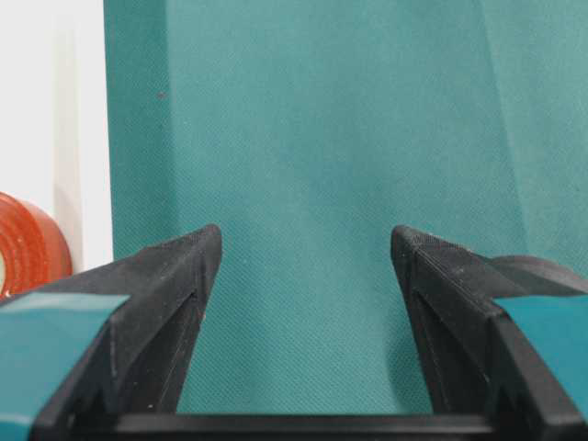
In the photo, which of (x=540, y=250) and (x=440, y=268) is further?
(x=540, y=250)

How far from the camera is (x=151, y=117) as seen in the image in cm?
25.9

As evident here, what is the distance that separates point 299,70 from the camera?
0.256 meters

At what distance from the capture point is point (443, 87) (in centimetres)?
24.7

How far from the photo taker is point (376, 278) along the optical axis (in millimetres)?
235

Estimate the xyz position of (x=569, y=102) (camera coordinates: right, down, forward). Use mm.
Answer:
(118, -47, 241)

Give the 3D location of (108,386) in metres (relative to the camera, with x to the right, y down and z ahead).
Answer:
(-0.028, 0.027, 0.094)

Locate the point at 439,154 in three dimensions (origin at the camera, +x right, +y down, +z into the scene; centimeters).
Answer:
(6.4, -2.5, 24.2)

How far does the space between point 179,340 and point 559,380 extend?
89mm

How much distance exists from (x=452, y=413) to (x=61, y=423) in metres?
0.074

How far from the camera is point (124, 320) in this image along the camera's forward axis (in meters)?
0.101

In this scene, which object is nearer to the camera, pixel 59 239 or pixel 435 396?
pixel 435 396

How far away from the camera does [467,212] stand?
0.776ft

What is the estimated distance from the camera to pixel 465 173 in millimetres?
240

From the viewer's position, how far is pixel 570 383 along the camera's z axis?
84mm

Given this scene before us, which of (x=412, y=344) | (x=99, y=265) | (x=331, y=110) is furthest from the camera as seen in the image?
(x=331, y=110)

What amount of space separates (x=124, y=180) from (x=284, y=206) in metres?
0.071

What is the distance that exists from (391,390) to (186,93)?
15.2 centimetres

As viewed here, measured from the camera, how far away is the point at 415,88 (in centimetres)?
24.9

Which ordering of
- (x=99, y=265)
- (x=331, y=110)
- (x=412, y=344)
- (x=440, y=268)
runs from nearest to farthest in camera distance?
(x=440, y=268), (x=99, y=265), (x=412, y=344), (x=331, y=110)

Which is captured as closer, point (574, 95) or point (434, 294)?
point (434, 294)

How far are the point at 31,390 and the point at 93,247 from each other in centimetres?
12.2

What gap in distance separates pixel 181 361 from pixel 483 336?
8.0cm
